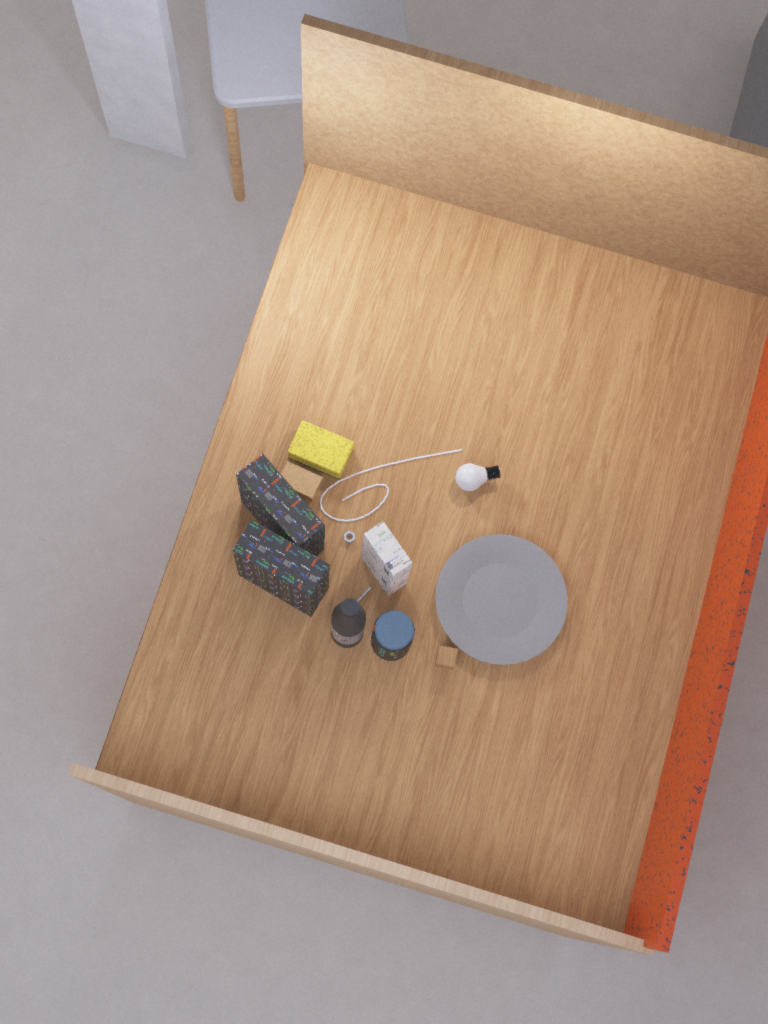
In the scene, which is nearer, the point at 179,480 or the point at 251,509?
the point at 251,509

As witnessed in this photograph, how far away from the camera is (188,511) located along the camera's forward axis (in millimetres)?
2543

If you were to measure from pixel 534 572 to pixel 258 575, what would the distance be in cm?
51.2

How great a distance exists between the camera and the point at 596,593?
2.538m

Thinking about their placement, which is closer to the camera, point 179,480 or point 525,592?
point 525,592

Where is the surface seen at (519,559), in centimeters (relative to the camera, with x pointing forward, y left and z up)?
(253.9, -25.0, -8.8)

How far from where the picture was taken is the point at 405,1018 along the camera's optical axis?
115.76 inches

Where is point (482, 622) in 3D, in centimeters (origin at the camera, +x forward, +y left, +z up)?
(250.9, -18.0, -20.1)

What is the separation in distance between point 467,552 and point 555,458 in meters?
0.255

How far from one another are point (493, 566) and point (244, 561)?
0.476m

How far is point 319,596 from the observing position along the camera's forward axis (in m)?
2.444

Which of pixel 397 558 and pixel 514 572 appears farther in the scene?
pixel 514 572

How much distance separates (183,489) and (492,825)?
120.2cm

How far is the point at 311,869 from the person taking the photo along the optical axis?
9.880 feet

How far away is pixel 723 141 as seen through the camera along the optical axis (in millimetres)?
2281

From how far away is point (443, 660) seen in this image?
2.458 metres

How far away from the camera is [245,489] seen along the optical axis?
2405 millimetres
